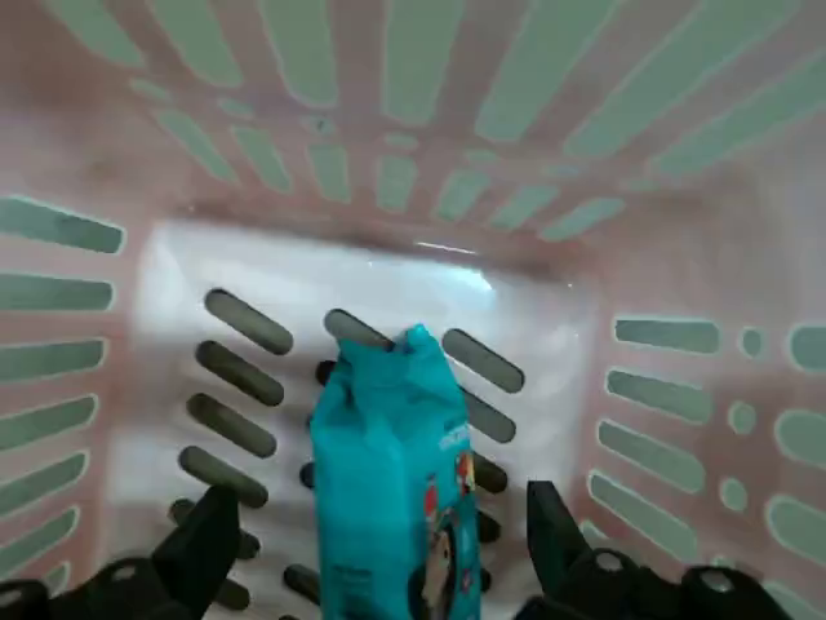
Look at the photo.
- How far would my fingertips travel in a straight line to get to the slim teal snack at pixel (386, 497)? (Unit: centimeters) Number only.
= 3.0
